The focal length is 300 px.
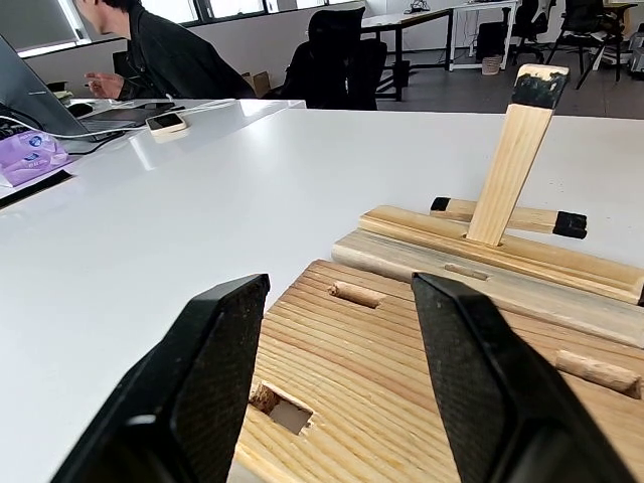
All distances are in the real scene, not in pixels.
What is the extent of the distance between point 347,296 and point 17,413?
24.8cm

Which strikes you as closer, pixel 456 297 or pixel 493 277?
pixel 456 297

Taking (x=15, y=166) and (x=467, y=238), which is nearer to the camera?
(x=467, y=238)

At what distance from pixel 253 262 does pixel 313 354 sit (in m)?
0.16

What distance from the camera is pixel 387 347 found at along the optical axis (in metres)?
0.18

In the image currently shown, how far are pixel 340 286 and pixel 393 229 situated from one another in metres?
0.09

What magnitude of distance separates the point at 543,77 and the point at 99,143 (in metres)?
0.92

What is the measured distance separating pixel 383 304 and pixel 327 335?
0.05 meters

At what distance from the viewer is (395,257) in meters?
0.25

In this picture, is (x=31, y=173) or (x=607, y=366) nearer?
(x=607, y=366)

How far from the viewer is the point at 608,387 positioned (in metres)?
0.16

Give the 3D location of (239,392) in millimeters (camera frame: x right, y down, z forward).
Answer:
(-22, 32, 75)

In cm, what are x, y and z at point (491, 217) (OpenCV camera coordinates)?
(12.3, -3.3, 23.3)

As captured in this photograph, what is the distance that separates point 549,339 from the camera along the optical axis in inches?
6.91

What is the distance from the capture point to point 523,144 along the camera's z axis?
196 mm

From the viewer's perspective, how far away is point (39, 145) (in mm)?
570

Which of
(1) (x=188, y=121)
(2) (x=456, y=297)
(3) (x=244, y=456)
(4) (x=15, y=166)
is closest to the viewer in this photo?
(2) (x=456, y=297)

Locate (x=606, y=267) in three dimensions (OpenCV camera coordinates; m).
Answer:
(0.192, 0.004, 0.212)

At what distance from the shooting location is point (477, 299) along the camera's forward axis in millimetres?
72

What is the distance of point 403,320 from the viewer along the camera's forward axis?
195 millimetres

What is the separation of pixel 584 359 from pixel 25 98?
0.97 metres

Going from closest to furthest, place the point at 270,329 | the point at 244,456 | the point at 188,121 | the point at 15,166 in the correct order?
1. the point at 244,456
2. the point at 270,329
3. the point at 15,166
4. the point at 188,121

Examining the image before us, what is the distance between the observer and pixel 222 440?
2.58 inches
